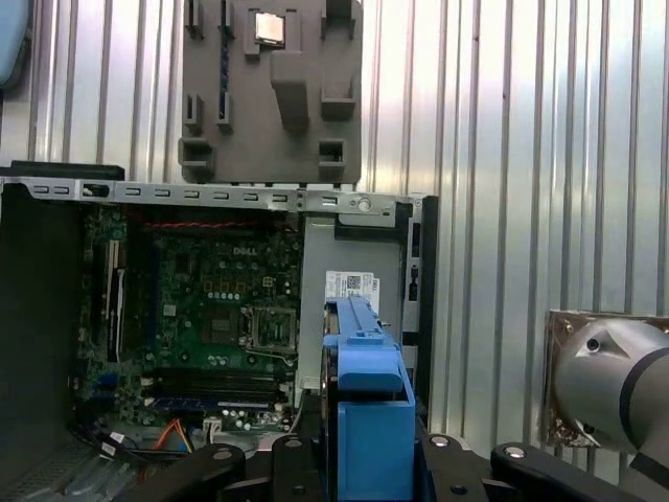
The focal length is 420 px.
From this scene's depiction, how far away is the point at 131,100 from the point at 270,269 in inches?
10.24

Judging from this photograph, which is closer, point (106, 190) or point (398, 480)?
point (398, 480)

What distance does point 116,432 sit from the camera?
0.453 meters

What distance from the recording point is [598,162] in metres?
0.501

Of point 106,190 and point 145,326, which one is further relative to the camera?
point 145,326

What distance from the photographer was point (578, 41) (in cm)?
50.4

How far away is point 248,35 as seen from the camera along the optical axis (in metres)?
0.475

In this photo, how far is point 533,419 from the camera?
493 millimetres

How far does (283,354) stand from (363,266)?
0.599 feet

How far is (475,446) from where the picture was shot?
19.34 inches

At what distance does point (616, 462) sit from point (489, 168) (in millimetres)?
387

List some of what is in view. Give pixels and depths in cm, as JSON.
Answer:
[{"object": "blue bracket", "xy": [366, 419], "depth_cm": 11.4}]

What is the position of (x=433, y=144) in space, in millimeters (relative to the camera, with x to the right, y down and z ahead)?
(121, -132, 495)

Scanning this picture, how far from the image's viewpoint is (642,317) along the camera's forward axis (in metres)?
0.487

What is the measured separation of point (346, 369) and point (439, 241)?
39.8 centimetres

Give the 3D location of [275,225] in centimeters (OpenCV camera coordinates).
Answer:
(-5.3, -2.8, 38.7)

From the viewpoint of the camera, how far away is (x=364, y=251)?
329 millimetres

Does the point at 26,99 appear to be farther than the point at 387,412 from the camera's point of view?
Yes
